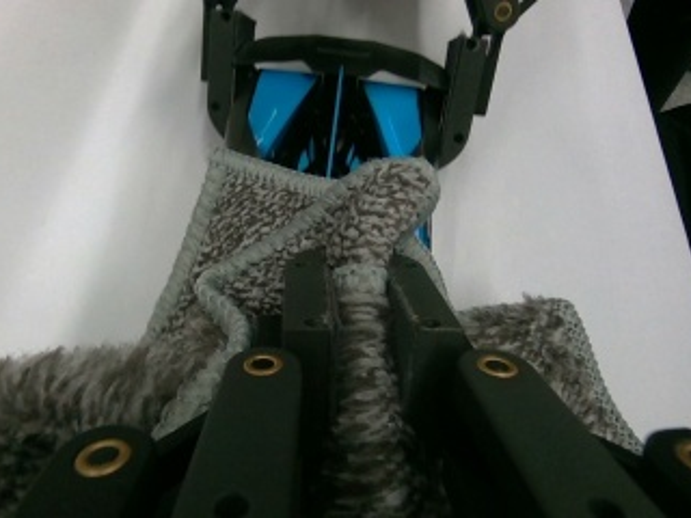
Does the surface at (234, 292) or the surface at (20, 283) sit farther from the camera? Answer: The surface at (20, 283).
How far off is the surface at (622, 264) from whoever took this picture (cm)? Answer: 16.3 centimeters.
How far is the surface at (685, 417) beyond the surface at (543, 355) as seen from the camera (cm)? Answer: 5.1 centimeters.
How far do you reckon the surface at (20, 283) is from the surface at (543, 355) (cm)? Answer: 15.3 centimeters.
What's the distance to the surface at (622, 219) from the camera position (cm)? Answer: 17.1 centimeters.
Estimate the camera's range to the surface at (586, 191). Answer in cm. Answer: 17.5 centimeters.
